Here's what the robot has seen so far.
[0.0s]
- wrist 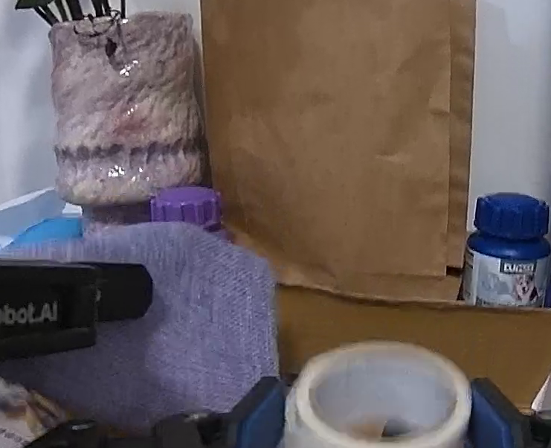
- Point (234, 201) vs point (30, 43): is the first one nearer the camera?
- yes
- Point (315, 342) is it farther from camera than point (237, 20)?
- no
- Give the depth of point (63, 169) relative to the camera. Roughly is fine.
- approximately 43 centimeters
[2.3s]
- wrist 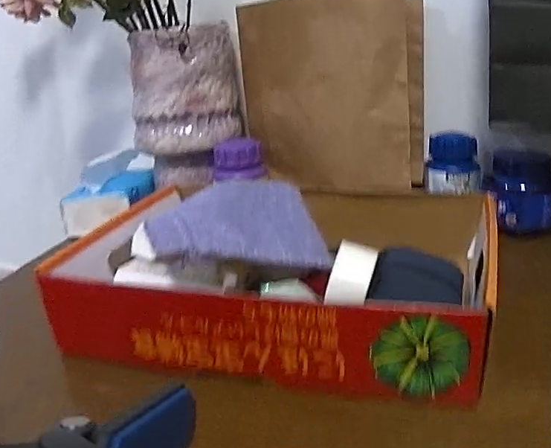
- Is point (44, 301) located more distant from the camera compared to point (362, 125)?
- no
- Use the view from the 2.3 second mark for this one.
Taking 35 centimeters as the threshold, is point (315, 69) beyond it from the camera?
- yes
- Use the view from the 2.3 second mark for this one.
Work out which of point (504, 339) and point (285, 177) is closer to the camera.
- point (504, 339)
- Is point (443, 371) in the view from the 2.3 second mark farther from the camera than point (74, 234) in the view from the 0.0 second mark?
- no
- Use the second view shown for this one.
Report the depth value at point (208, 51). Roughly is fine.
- approximately 60 centimeters
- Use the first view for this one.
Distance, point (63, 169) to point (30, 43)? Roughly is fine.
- approximately 26 centimeters
